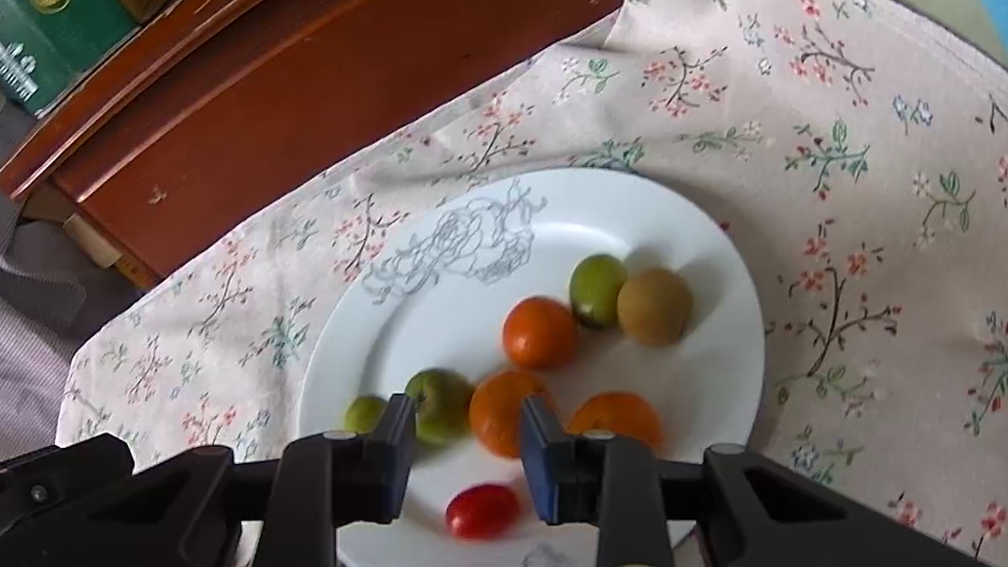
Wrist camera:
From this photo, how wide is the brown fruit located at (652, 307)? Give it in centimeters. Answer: I'd put it at 2.8 centimeters.
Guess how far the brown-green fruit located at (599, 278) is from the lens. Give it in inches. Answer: About 8.8 inches.
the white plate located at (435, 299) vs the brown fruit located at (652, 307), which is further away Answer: The white plate, by depth.
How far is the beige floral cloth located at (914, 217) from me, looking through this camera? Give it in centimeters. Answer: Close to 18.3 centimeters.
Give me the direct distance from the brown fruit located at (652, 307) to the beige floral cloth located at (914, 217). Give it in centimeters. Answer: approx 11.7 centimeters
